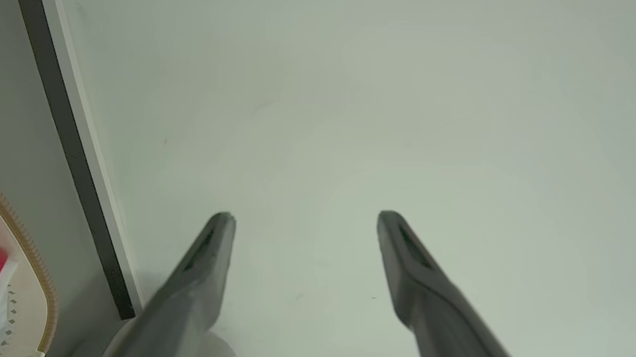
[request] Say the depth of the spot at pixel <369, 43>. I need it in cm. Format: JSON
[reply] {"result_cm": 52.4}
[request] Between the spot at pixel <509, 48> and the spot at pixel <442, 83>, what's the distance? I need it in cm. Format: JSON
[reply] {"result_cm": 9.9}
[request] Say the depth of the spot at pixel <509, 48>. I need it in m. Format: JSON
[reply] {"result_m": 0.518}
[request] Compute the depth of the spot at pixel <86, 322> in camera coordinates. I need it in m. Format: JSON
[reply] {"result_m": 0.701}
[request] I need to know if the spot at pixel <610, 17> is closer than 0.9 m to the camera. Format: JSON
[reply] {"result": true}
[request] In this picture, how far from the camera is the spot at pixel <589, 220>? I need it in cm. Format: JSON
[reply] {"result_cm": 63.6}
